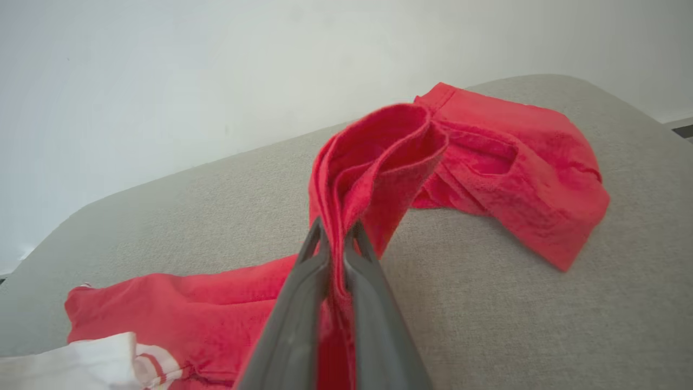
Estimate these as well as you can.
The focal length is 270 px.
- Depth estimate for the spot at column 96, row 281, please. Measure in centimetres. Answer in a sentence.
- Along the camera's viewing axis, the spot at column 96, row 281 is 35 centimetres out.
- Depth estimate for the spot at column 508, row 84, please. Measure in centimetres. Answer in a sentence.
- Along the camera's viewing axis, the spot at column 508, row 84 is 37 centimetres out.
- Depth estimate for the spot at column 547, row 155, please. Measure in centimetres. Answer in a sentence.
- Along the camera's viewing axis, the spot at column 547, row 155 is 18 centimetres out.
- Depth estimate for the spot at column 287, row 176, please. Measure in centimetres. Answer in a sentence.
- Along the camera's viewing axis, the spot at column 287, row 176 is 35 centimetres out.
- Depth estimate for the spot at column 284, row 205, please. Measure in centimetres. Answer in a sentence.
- Along the camera's viewing axis, the spot at column 284, row 205 is 31 centimetres out.
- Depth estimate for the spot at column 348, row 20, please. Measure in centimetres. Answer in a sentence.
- Along the camera's viewing axis, the spot at column 348, row 20 is 44 centimetres out.
